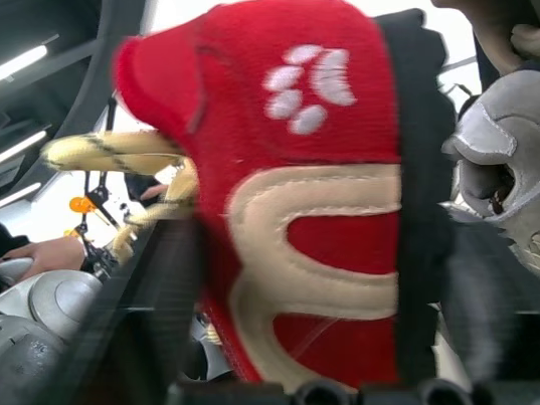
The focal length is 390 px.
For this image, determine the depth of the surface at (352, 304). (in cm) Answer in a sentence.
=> The surface at (352, 304) is at a depth of 9.3 cm.
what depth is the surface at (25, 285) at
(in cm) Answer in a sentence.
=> The range from the camera to the surface at (25, 285) is 26.9 cm.
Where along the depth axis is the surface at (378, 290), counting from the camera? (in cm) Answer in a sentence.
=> Relative to the camera, the surface at (378, 290) sits at a depth of 9.1 cm.
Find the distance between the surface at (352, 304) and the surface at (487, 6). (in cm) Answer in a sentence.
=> The actual distance between the surface at (352, 304) and the surface at (487, 6) is close to 21.7 cm.
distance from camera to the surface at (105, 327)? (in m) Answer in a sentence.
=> The surface at (105, 327) has a depth from the camera of 0.066 m.
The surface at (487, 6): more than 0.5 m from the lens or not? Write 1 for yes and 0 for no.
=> 0
